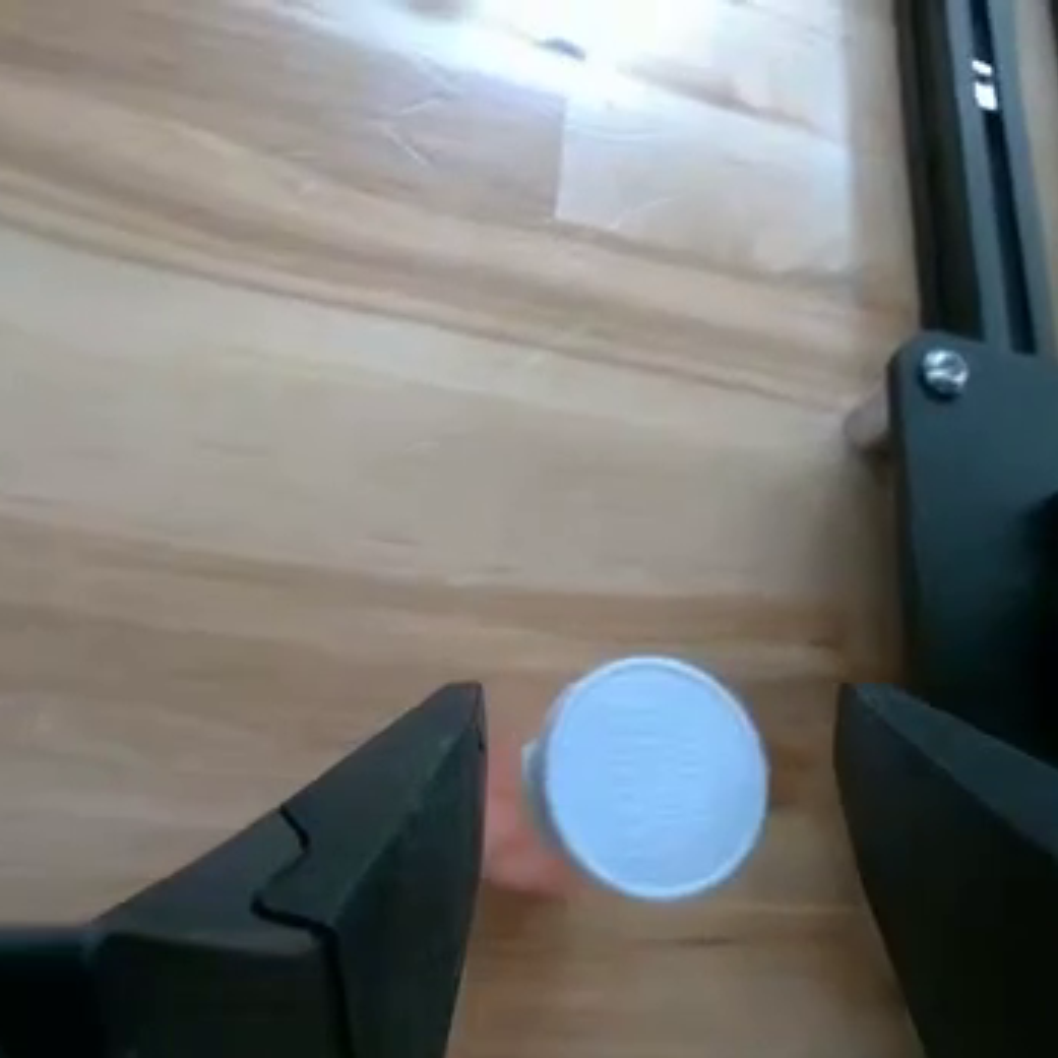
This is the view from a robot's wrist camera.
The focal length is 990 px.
how wide the white-capped bottle is? Report lengths in millimetres. ~28 millimetres
Compute the depth of the white-capped bottle in camera coordinates. Report lengths in millimetres. ~109 millimetres
